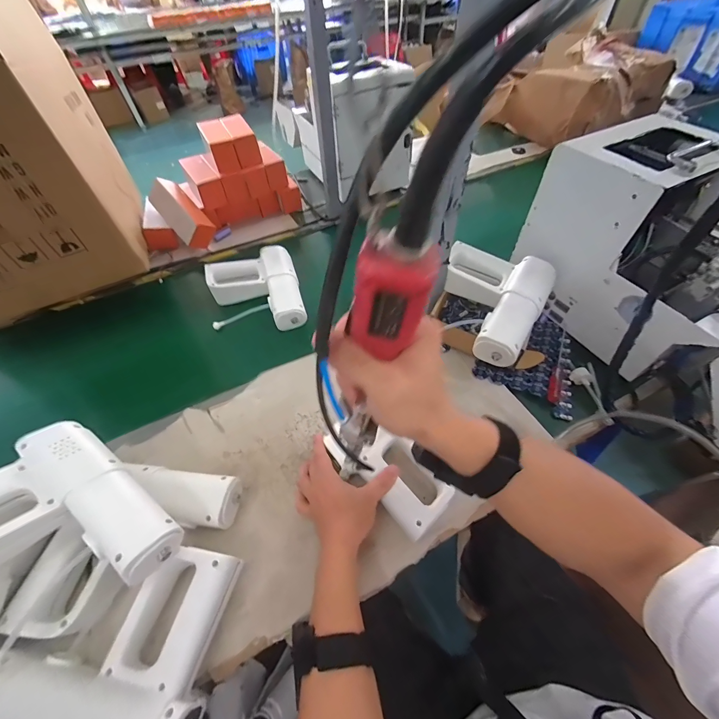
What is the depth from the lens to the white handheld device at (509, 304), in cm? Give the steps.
Edge pixels: (528, 256), (505, 367)
Physical span across the line of sight ≈ 18.6 cm
Apparent span = sqrt((528 - 505)^2 + (367 - 256)^2) = 113 px
Focal length ≈ 330 px
Depth = focal length * physical span / apparent span = 330 * 18.6 / 113 = 54.3 cm
